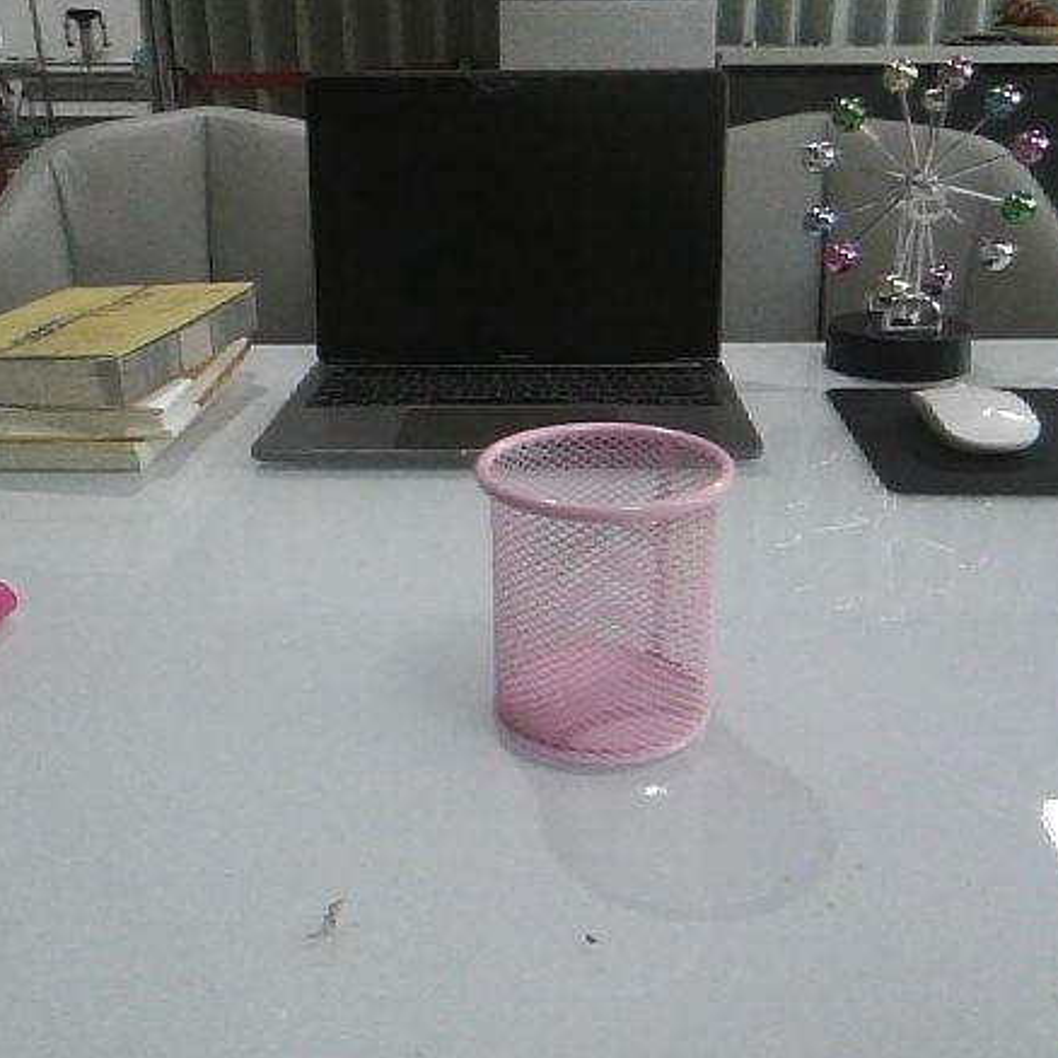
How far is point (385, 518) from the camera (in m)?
0.625
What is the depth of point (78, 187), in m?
1.202
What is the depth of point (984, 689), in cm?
46.3
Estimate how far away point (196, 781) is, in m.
0.407
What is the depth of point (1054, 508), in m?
0.628
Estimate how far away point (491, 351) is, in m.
0.886
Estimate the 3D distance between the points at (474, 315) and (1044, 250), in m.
0.522
